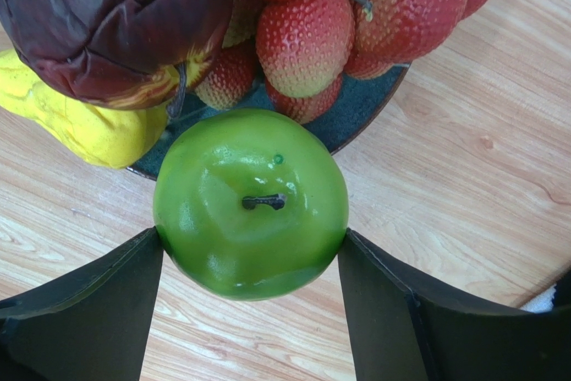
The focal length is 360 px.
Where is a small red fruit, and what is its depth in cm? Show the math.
Position in the image: (305, 42)
Opposite edges: (256, 49), (350, 49)
Apparent span = 350 − 256 = 94 px
Real span ≈ 3.3 cm
Depth = focal length × real span ÷ apparent span = 360 × 3.3 ÷ 94 = 12.6 cm
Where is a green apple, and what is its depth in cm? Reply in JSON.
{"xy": [251, 207], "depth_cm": 12.0}
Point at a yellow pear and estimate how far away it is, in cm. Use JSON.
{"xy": [82, 124], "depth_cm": 13.9}
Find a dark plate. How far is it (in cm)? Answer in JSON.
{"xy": [363, 108], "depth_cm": 18.4}
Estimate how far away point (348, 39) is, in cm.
12.4
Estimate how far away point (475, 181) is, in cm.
21.9
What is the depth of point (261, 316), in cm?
24.5
